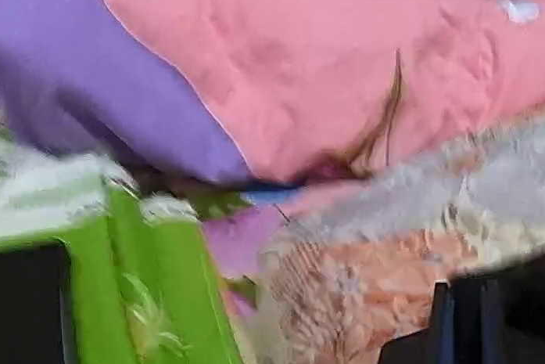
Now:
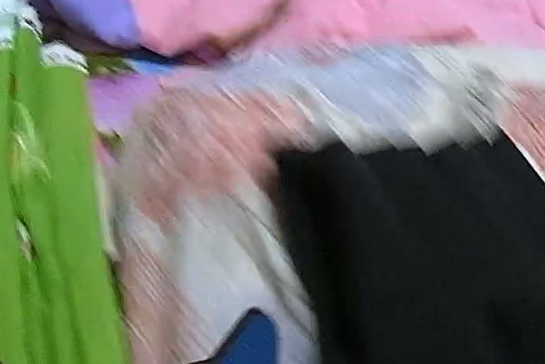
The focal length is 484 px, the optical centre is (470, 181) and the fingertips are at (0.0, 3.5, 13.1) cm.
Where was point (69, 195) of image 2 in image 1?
[207, 362]
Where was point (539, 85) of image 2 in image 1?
out of view
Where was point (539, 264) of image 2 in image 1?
out of view
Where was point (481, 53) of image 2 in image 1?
out of view
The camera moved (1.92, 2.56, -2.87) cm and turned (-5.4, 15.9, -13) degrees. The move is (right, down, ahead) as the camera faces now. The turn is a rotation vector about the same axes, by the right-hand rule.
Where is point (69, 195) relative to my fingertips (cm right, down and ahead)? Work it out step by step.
In image 1: (207, 362)
Lens distortion: too large to triangulate
Depth by eye ≈ 18.2 cm
Right of the camera ≈ -20.4 cm
Down from the camera ≈ 0.7 cm
Offset = (right, down, depth) - fingertips = (-20.4, 0.7, 18.2) - (0.0, 3.5, 13.1) = (-20.4, -2.8, 5.1) cm
Between the fingers? no
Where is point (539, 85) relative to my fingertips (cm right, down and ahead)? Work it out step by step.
In image 1: out of view, so can't triangulate
Depth by eye ≈ 35.5 cm
Right of the camera ≈ 5.2 cm
Down from the camera ≈ -7.1 cm
Offset = (right, down, depth) - fingertips = (5.2, -7.1, 35.5) - (0.0, 3.5, 13.1) = (5.2, -10.6, 22.4) cm
Between the fingers? no
